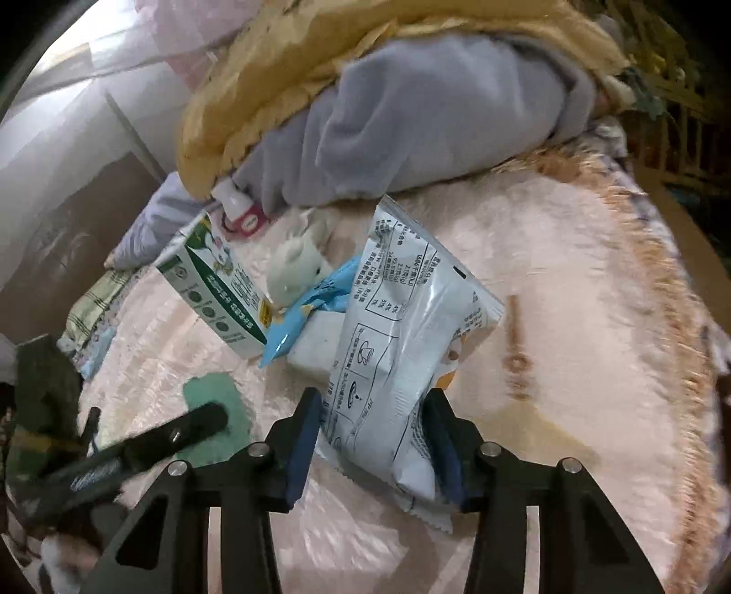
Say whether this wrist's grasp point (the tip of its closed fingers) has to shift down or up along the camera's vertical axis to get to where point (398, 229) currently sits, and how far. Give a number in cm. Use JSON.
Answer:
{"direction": "up", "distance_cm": 7.7}

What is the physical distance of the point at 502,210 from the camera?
18.1cm

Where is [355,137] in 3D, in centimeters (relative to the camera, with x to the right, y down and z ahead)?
(-1.0, -14.7, 18.7)

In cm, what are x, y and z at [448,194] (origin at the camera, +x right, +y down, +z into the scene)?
(7.1, -11.6, 22.6)

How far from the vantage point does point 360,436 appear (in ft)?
0.335

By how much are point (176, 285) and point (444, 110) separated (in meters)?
0.227

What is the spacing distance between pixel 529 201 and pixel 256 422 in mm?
258

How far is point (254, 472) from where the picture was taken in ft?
0.220

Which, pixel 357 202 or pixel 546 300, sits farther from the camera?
pixel 357 202

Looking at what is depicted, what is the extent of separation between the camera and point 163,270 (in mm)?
151

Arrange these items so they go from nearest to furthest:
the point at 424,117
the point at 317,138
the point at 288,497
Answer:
the point at 288,497, the point at 424,117, the point at 317,138

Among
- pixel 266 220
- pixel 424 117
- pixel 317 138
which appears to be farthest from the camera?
pixel 266 220

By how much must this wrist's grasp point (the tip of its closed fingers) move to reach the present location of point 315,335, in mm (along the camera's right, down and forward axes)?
(-32, -30, 32)

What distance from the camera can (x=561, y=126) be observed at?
0.154 m

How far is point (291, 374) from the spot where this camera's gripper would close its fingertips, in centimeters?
9.0

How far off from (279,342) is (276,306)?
5.9 centimetres

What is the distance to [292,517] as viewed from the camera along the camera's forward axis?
0.410ft

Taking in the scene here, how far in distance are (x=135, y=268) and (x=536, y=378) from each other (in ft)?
4.498

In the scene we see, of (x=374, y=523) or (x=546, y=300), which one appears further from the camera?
(x=546, y=300)

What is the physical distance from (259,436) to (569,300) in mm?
211

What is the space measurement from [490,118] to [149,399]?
1.565 ft

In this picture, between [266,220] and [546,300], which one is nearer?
[546,300]

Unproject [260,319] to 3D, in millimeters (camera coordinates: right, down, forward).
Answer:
(-90, -4, 222)

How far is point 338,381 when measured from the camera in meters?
0.114

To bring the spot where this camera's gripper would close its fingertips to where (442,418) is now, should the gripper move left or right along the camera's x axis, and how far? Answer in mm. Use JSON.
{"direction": "right", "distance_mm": 24}

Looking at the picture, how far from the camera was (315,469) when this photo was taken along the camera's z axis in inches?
5.55

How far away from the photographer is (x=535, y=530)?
73mm
